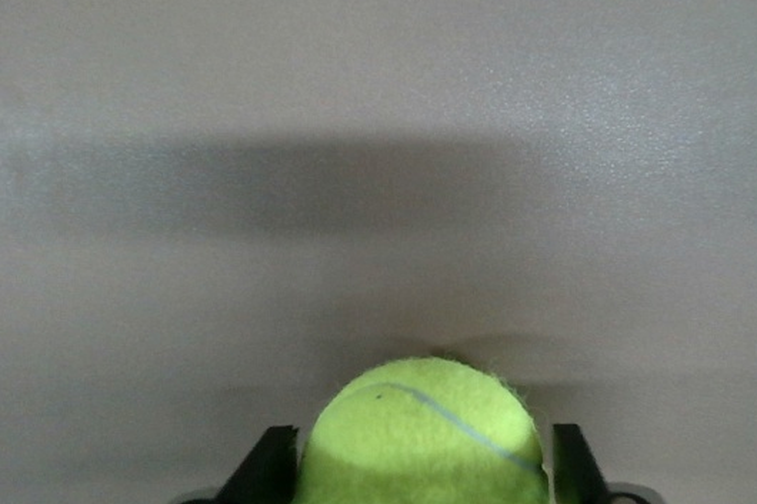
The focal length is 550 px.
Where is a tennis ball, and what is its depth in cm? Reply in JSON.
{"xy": [423, 484], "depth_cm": 12.6}
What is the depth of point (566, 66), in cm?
16.0
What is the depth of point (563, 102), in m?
0.161
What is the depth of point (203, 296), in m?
0.172
